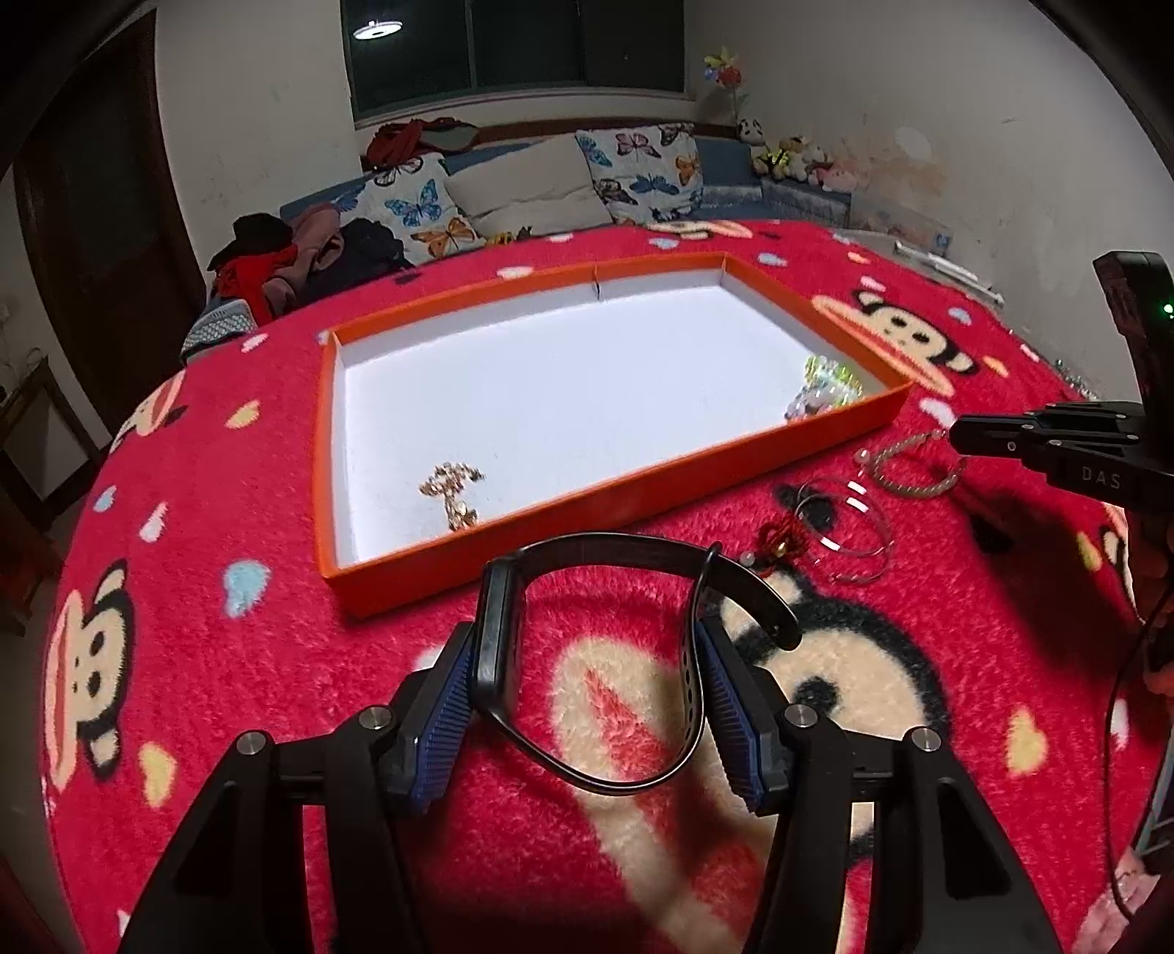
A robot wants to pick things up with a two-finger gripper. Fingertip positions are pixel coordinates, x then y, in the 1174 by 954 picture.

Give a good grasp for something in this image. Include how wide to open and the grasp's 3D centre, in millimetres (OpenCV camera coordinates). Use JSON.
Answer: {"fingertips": [[779, 581], [783, 514]], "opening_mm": 33, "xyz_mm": [75, 14, 164]}

